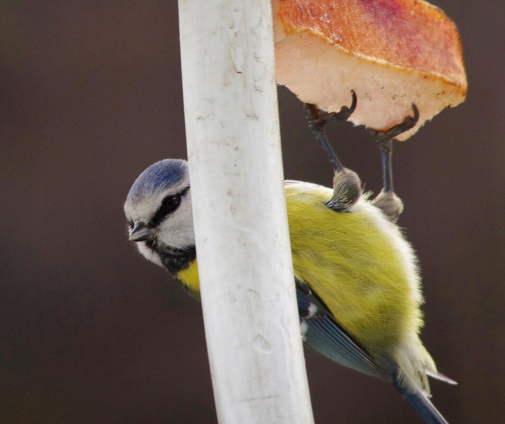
How much more depth does the blue tit at pixel 325,272 have than the spot at 326,56? Measure in meters. Tell me briefly. -> 0.037 metres behind.
Camera-to-spot at 89,201 range? Measure in meters. Answer in a sentence. -> The depth is 0.265 metres.
Tell which is farther away: the spot at 210,81 or the spot at 50,44. Tell me briefly. -> Farther: the spot at 50,44
Distance of the blue tit at pixel 325,272 relative to the spot at 89,201? Measure in meters. Tell me briefly. -> Around 0.092 metres, point to point.
